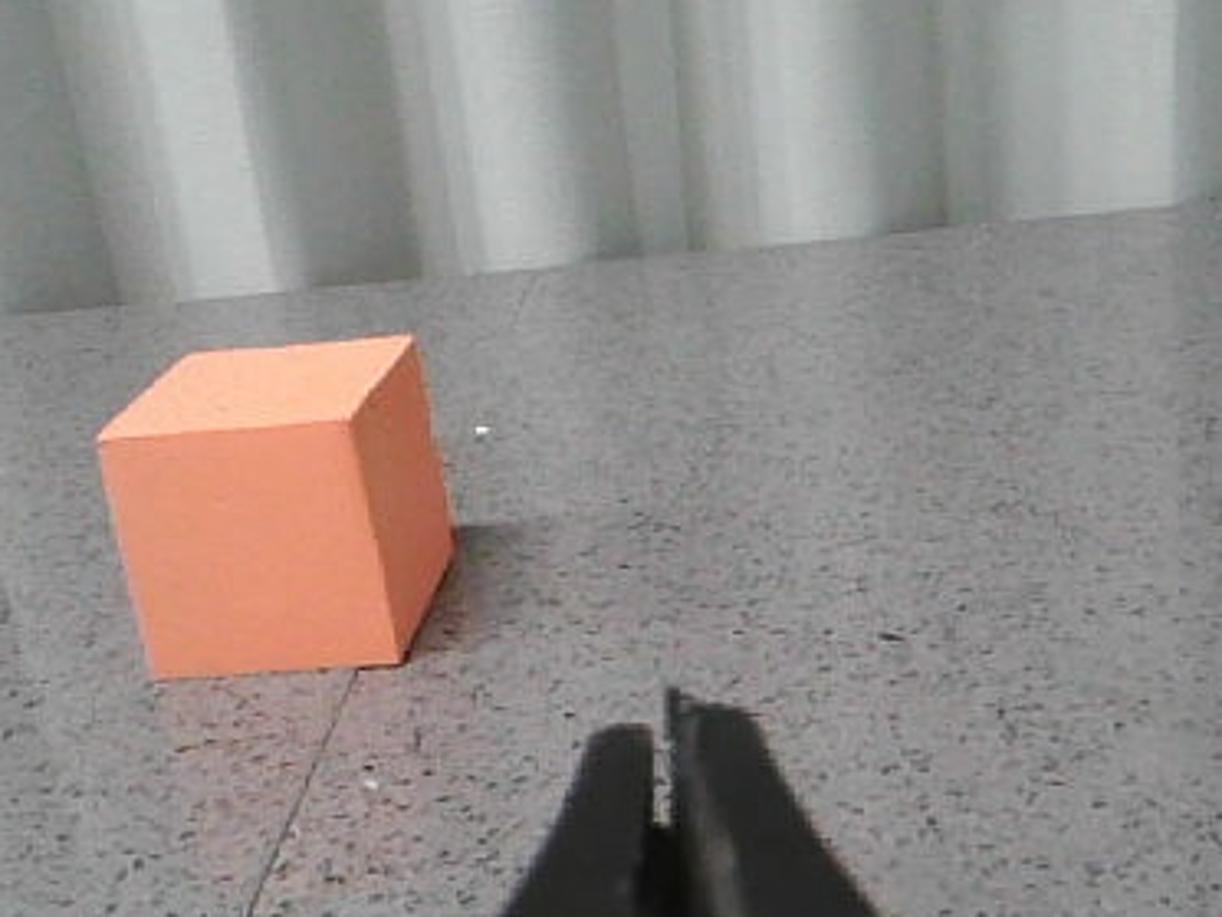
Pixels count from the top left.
Exceeds 11 cm in width: the orange cube? Reply YES or NO.
Answer: NO
Depth reading at the orange cube?
Answer: 36.4 cm
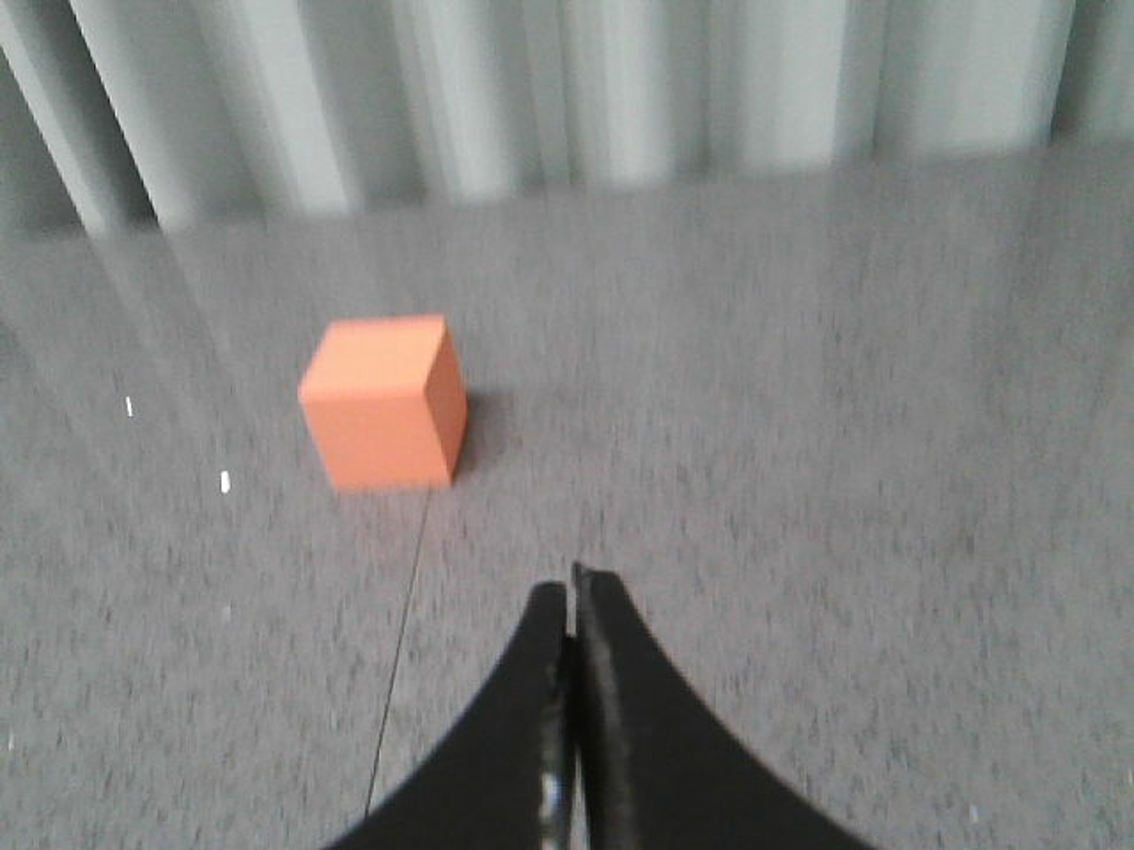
Depth reading at the orange cube?
Answer: 39.9 cm
